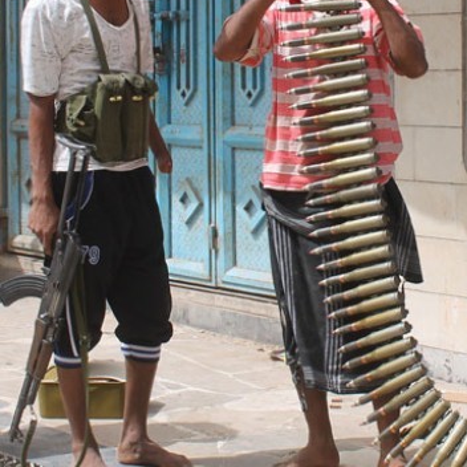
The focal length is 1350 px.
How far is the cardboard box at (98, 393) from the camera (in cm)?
594.1
